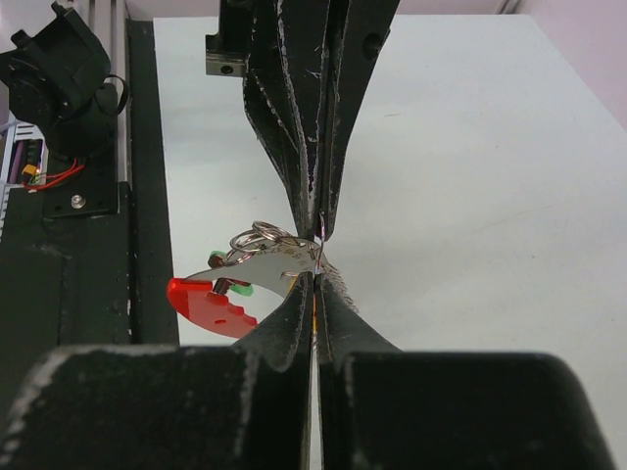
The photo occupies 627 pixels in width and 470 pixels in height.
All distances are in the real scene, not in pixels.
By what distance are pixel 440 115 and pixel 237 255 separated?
0.476 meters

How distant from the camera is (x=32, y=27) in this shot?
1.066ft

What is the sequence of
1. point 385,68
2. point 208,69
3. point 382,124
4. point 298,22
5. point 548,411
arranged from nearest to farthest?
point 548,411 → point 298,22 → point 208,69 → point 382,124 → point 385,68

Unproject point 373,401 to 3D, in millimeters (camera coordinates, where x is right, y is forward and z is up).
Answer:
(5, 32, -14)

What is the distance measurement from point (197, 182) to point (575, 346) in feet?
1.511

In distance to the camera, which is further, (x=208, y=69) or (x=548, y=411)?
(x=208, y=69)

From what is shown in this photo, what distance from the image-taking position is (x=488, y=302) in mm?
423

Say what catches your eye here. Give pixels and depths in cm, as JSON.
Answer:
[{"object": "silver tag", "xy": [275, 264], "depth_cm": 18.2}, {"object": "black motor block", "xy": [66, 70], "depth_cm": 33.6}, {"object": "red key", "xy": [209, 304], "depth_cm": 21.2}]

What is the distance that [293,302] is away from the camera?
10.9cm

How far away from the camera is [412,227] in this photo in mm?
458

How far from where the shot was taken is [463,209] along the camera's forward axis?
1.578ft

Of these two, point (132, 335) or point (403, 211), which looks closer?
point (132, 335)

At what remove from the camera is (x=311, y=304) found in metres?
0.109

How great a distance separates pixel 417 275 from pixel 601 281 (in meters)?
0.231

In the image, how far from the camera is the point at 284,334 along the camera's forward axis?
8.6cm

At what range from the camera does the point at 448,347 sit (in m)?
0.392

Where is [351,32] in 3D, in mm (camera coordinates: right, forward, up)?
(13, 145, 78)

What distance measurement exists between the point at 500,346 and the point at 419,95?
0.374m
